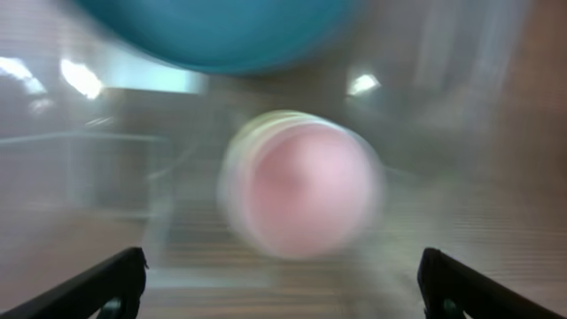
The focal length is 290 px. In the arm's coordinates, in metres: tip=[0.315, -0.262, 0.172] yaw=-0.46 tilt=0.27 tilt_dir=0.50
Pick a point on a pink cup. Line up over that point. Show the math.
Pink cup: at (299, 189)
Where the gripper would land: (265, 201)
Error right in the image ≈ 0.018 m
Error up in the image ≈ 0.007 m
Image right, in the arm's axes = (cos(yaw), sin(yaw)) = (cos(-0.46), sin(-0.46)) = (0.896, -0.444)
Image up, in the arm's axes = (-sin(yaw), cos(yaw)) = (0.444, 0.896)
Move = error right · image right + error up · image up = 0.018 · (0.896, -0.444) + 0.007 · (0.444, 0.896) = (0.019, -0.002) m
Target = tip + move = (0.315, -0.262) + (0.019, -0.002) = (0.334, -0.264) m
Length of the move = √(0.019² + (-0.002)²) = 0.019 m
Already lined up (within 0.02 m)? 0.019 < 0.02, so yes
